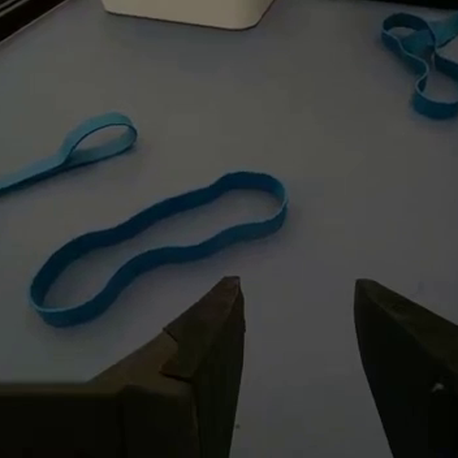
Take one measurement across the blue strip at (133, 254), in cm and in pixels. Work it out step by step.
Physical span ~ 15.6 cm
Opposite edges: (31, 303), (281, 184)
Span in the image = sqrt((281 - 31)**2 + (303 - 184)**2) = 277 px
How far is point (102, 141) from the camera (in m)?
0.32
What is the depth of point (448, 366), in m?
0.06
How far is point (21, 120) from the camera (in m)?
0.33
